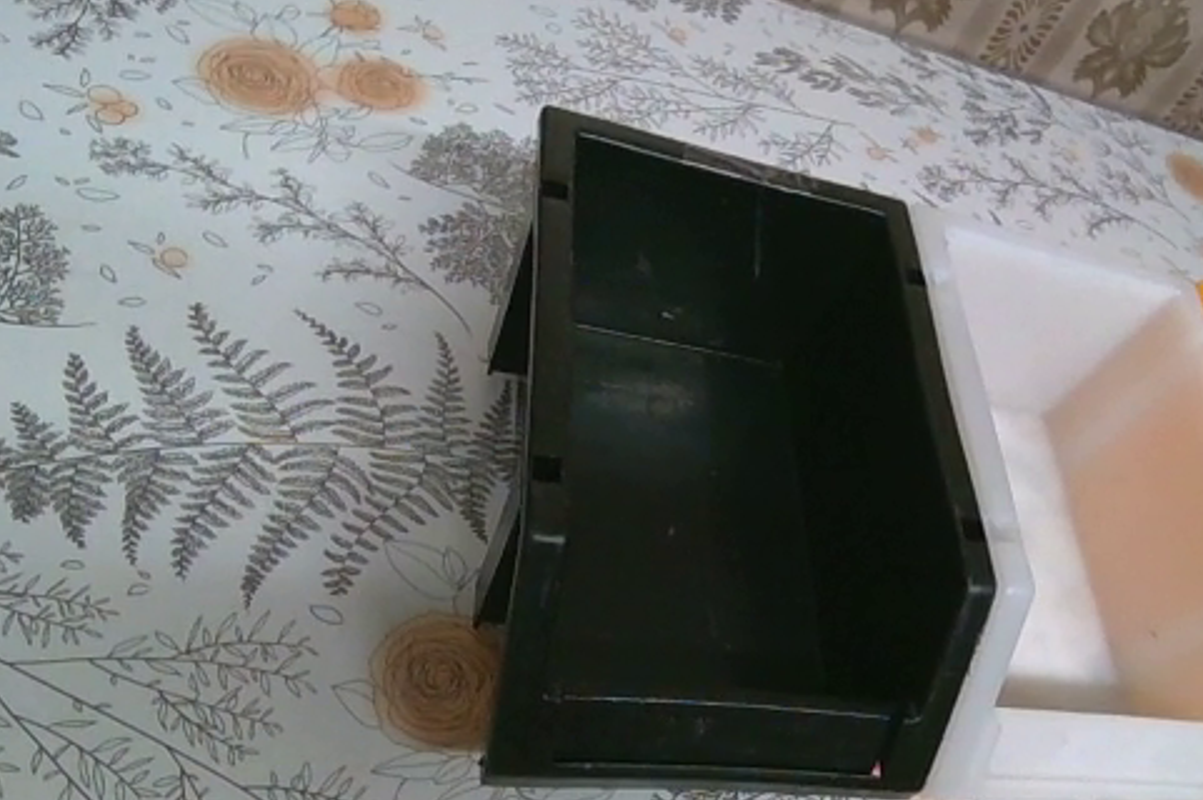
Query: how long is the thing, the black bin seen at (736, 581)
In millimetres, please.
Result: 181
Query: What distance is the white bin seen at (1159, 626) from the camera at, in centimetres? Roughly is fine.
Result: 34
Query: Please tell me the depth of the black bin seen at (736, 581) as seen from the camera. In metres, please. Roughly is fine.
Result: 0.31
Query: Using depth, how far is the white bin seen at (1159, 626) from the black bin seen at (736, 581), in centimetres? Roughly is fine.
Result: 15
